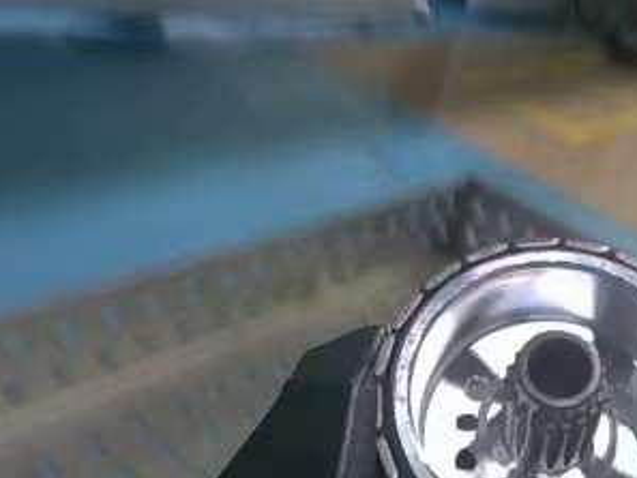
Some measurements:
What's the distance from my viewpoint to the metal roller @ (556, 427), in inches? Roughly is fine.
About 3 in.
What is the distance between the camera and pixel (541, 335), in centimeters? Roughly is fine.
About 8 cm.
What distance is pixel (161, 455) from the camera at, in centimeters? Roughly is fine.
About 25 cm.
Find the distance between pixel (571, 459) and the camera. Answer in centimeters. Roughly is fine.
About 8 cm.
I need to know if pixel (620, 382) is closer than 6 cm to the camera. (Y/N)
N.
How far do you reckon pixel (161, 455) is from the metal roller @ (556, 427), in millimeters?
About 182 mm.
